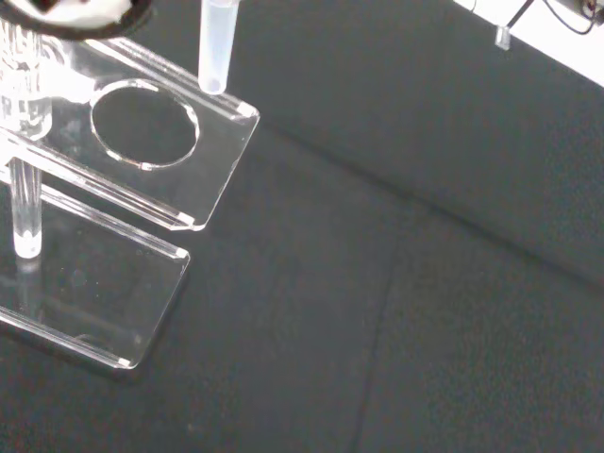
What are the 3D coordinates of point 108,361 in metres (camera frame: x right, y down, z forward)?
(-0.129, 0.088, 0.381)

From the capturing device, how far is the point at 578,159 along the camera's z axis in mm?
690

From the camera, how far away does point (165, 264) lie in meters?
0.427

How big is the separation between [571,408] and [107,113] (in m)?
0.463

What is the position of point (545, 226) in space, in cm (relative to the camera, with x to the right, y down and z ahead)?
(25.2, -0.2, 61.1)

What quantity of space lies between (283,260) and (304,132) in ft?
0.458

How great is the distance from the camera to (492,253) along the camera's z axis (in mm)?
563

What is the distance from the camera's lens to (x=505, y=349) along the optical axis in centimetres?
51.3

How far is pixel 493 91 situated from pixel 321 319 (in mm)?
392

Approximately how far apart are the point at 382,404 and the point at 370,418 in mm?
16

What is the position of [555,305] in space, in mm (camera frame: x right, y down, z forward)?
(242, 75, 562)

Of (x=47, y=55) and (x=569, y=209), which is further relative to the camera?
(x=569, y=209)

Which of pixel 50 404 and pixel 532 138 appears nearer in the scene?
pixel 50 404

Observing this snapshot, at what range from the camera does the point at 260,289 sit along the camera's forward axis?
44.9 centimetres

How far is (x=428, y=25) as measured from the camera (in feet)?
2.303

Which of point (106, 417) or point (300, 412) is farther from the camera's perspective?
point (300, 412)

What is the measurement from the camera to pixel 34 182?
1.046ft

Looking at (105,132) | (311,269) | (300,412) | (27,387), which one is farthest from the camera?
(311,269)

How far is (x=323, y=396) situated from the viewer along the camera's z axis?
1.400ft

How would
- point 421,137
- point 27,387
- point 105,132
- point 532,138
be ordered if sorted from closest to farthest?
point 105,132 < point 27,387 < point 421,137 < point 532,138

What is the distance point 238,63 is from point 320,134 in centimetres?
10.4

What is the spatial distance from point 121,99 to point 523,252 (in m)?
0.450

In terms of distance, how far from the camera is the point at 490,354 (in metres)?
0.504
